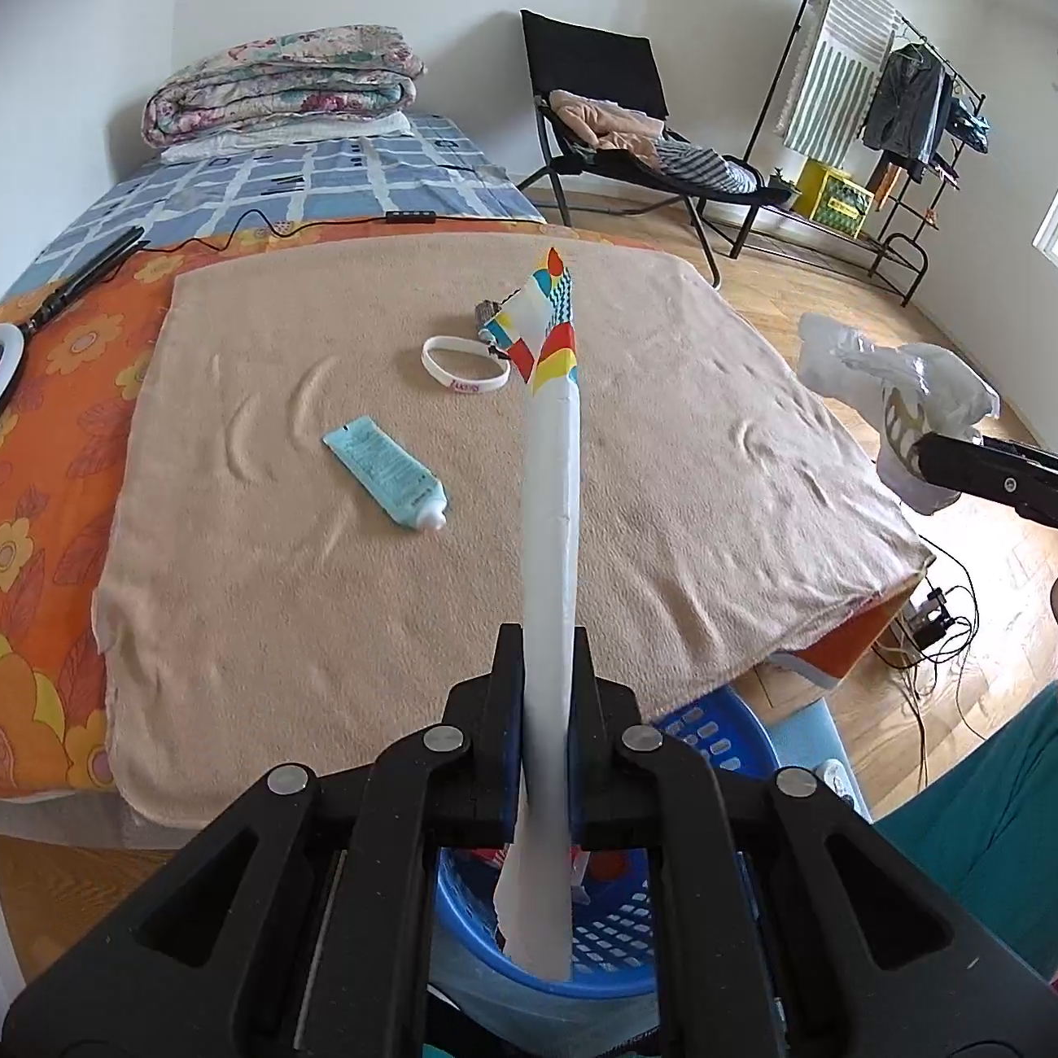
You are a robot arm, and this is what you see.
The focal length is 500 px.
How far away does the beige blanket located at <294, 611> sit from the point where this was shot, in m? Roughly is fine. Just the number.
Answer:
0.24
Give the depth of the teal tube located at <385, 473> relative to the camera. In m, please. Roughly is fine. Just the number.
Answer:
0.30
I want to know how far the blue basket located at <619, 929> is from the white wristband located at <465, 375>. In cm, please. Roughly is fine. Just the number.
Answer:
48
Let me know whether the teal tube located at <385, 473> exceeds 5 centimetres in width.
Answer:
Nope
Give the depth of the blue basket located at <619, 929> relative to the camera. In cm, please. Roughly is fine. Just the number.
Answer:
31
